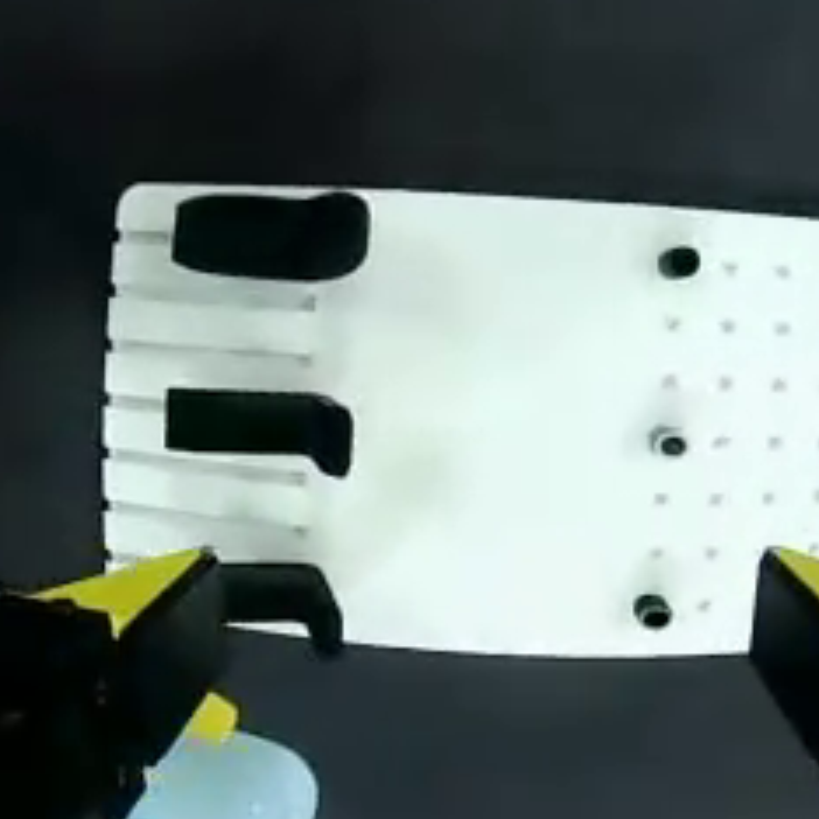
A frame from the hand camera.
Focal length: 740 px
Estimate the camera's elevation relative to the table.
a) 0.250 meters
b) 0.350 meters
a
